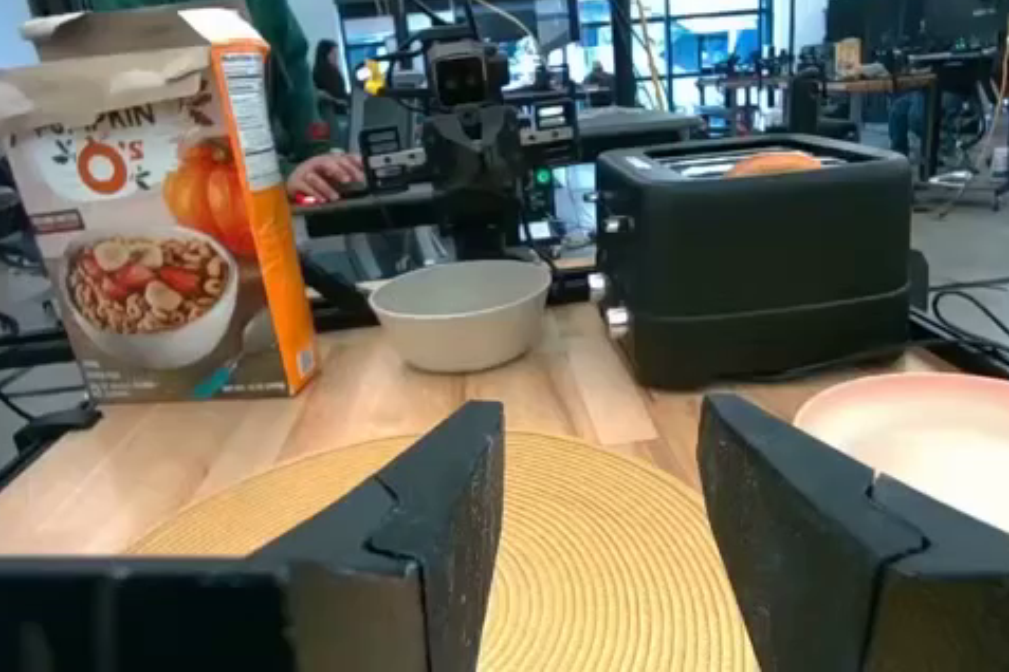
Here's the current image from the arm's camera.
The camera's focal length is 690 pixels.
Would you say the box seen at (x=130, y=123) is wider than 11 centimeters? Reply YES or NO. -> YES
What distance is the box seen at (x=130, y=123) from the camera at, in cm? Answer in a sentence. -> Measured from the camera, the box seen at (x=130, y=123) is 51.0 centimeters away.
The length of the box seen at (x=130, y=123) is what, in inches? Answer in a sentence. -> The true length of the box seen at (x=130, y=123), not its pixel size, is 12.5 inches.
